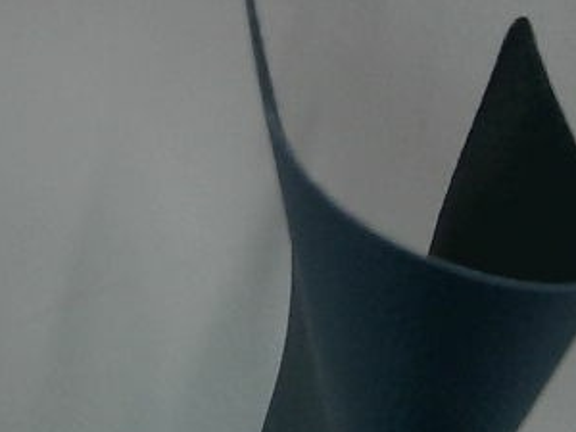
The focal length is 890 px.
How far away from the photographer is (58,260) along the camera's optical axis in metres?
0.373

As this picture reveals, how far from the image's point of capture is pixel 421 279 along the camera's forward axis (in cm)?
12.7

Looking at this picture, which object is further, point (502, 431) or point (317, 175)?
point (317, 175)

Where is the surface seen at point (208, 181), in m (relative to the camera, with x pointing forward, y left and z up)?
(0.355, 0.032, 0.014)

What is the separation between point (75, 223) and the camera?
36.7cm

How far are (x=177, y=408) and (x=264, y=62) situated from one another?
0.159 meters

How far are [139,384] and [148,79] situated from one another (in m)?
0.136

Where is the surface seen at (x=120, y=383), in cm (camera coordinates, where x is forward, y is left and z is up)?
(39.1, 7.3, -7.3)

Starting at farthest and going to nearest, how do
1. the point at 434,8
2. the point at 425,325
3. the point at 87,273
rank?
the point at 87,273
the point at 434,8
the point at 425,325

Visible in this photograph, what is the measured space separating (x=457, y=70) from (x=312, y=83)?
0.182ft

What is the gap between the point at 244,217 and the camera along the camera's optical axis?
359 mm

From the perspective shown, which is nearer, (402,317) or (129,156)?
(402,317)

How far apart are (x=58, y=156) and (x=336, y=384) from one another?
0.246m

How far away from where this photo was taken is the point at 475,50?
1.075ft

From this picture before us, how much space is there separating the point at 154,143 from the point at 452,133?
0.117 m

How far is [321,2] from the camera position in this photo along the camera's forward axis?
326 mm

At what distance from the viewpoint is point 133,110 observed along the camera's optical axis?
1.141 ft

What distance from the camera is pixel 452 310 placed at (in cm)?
12.8

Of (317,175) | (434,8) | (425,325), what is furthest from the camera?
(317,175)

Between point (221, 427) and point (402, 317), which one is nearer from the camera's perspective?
point (402, 317)

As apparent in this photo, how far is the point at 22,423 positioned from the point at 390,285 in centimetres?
31.6

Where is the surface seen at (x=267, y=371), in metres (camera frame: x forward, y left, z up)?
(0.383, 0.009, -0.066)

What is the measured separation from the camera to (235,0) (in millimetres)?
329
